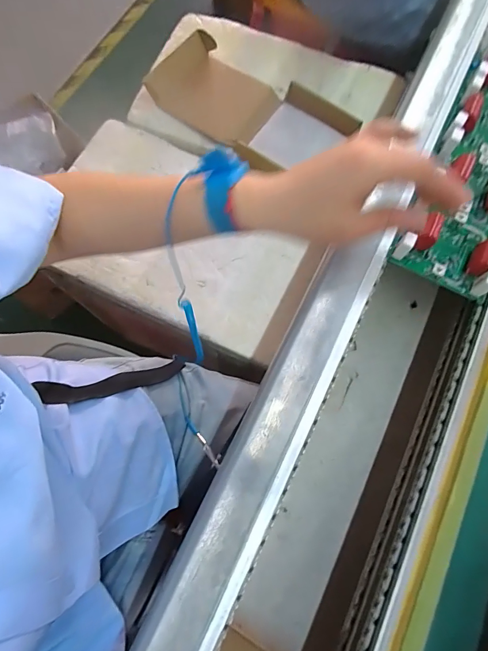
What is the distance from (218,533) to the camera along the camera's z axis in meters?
0.25

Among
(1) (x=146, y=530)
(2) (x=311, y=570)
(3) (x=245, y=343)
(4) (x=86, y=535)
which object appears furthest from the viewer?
(3) (x=245, y=343)

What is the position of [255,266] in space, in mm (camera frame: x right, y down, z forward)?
(19, -92, 577)

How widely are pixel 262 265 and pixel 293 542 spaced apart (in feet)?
1.25

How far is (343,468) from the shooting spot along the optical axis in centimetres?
37.2

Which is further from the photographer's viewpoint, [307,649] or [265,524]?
[307,649]

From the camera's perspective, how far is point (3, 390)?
0.660 ft

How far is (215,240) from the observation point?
0.58 m

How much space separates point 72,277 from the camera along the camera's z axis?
0.58 meters

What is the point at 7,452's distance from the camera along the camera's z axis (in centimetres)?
20.9

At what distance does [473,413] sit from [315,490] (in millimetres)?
169

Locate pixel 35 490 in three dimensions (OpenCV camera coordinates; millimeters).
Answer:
(-130, 104, 228)

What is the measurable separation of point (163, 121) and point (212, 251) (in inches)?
10.47

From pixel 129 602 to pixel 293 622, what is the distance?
170 millimetres

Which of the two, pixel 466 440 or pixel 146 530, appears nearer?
pixel 466 440

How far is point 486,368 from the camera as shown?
0.29 metres

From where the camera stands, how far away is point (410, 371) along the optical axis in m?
0.41

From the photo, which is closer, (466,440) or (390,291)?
(466,440)

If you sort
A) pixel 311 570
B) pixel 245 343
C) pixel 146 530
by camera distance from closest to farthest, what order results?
pixel 311 570 → pixel 146 530 → pixel 245 343

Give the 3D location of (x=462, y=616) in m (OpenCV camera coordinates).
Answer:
(0.155, 0.205, 0.250)

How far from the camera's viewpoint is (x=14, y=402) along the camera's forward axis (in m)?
0.21

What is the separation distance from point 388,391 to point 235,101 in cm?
58.3

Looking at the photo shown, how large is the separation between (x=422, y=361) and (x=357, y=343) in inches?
2.98
